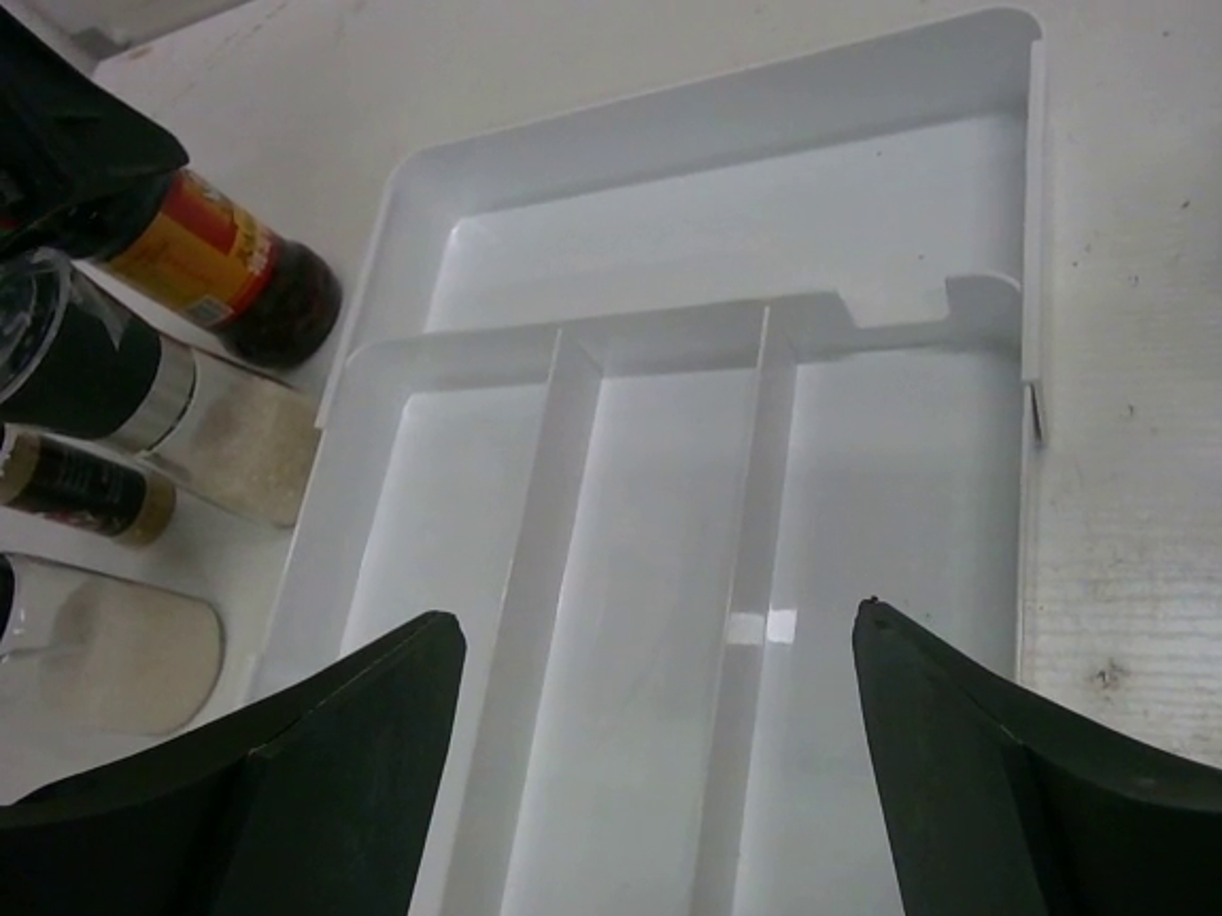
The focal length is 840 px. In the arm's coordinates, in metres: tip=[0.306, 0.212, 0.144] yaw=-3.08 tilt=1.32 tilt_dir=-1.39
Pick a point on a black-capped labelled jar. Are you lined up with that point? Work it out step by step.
Black-capped labelled jar: pixel (88, 370)
Where the gripper would land if it went straight down: (840, 729)
Offset right in the picture ~ -0.217 m
Offset up in the picture ~ 0.119 m
Picture right, in the arm's axes = (cos(yaw), sin(yaw)) = (cos(-3.08), sin(-3.08)) = (-0.998, -0.062)
Picture up, in the arm's axes = (-sin(yaw), cos(yaw)) = (0.062, -0.998)
Move = offset right * picture right + offset up * picture up = -0.217 * (-0.998, -0.062) + 0.119 * (0.062, -0.998) = (0.224, -0.105) m
Goal = tip + move = (0.306, 0.212) + (0.224, -0.105) = (0.530, 0.107) m
Length of the move = sqrt(0.224**2 + (-0.105)**2) = 0.247 m
Lined up (within 0.02 m)? 0.247 >= 0.02, so no
